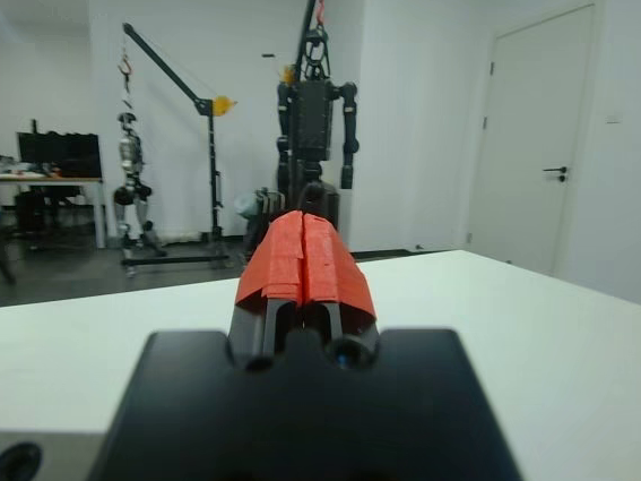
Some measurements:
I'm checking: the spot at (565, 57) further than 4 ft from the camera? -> yep
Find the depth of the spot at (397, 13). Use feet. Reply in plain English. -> The distance between the lens and the spot at (397, 13) is 9.7 ft.
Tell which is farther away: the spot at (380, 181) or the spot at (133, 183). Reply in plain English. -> Of the two, the spot at (380, 181) and the spot at (133, 183), the farther is the spot at (380, 181).
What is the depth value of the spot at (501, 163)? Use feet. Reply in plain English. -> The distance from the camera to the spot at (501, 163) is 10.2 ft.
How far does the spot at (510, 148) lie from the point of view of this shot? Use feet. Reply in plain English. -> From the lens, the spot at (510, 148) is about 9.8 ft away.
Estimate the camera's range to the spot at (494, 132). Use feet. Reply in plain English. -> Along the camera's viewing axis, the spot at (494, 132) is 10.4 ft out.
